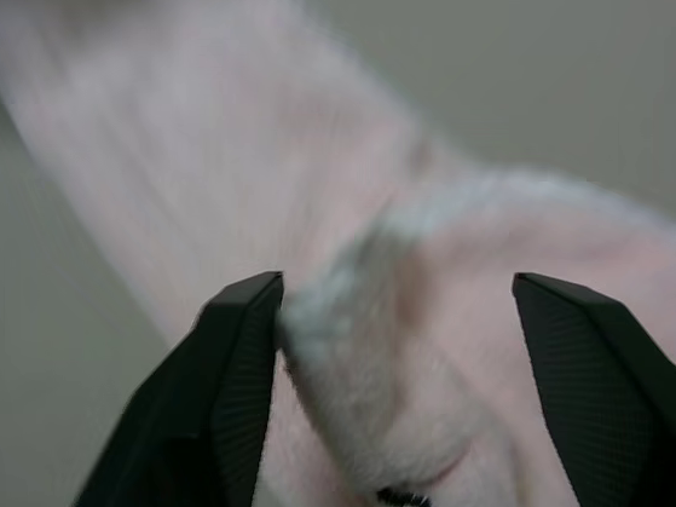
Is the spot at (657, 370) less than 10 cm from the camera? yes
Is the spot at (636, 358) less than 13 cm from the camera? yes
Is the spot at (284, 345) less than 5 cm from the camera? no
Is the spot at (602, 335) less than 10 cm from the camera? yes
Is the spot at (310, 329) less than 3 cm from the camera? no
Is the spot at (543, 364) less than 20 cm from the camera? yes
